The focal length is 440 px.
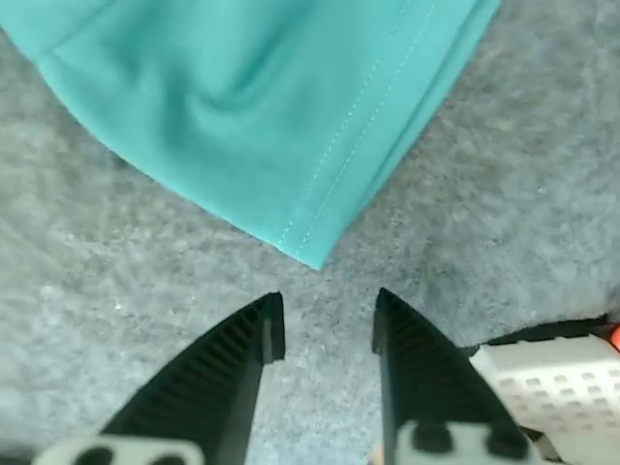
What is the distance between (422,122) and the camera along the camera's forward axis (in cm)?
14.0

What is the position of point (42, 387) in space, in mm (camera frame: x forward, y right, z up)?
(178, -108, -63)

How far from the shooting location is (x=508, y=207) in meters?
0.156

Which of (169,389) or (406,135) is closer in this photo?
(169,389)

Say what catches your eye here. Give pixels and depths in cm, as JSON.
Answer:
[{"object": "teal shirt", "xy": [272, 108], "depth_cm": 13.5}]

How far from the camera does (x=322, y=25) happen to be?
0.413 feet

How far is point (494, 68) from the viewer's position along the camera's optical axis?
134 millimetres

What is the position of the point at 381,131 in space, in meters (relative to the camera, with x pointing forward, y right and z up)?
(0.140, 0.023, 0.033)

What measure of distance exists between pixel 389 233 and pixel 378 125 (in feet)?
0.130

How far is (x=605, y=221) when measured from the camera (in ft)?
0.527

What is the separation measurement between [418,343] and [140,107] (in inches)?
4.02

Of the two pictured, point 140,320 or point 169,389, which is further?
point 140,320

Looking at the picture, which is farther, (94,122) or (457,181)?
(457,181)

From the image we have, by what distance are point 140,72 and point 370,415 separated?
16.2 centimetres

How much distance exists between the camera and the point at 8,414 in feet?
0.601

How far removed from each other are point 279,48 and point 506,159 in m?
0.083

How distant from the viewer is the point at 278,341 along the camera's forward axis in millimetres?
124

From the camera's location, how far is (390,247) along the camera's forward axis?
0.523 ft
